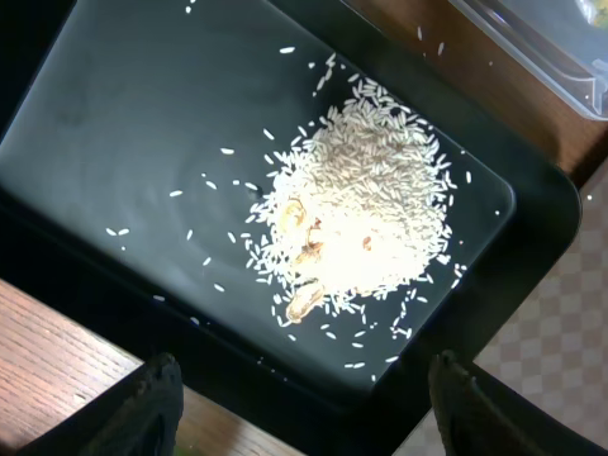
Which is the more distant of point <34, 380> and point <141, 27>? Answer: Point <34, 380>.
Camera-to-point <224, 180> range? Answer: Around 21.8 centimetres.
Which is further into the scene, point <63, 438> or point <527, 194>? Answer: Point <527, 194>.
Please report the distance between the lens and point <218, 175>. Answer: Around 21.7 centimetres.
Can you measure point <527, 194> to point <63, 438>? Answer: Around 22.5 centimetres.
